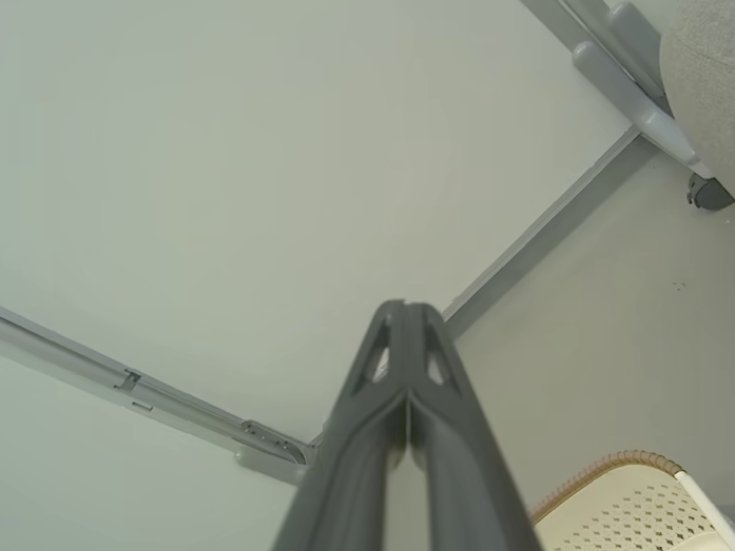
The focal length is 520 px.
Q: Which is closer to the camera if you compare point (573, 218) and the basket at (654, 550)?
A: the basket at (654, 550)
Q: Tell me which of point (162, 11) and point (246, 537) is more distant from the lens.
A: point (246, 537)
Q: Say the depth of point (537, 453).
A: 0.704 m
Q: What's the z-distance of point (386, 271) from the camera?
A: 0.927 m
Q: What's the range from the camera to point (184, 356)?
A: 1.032 m
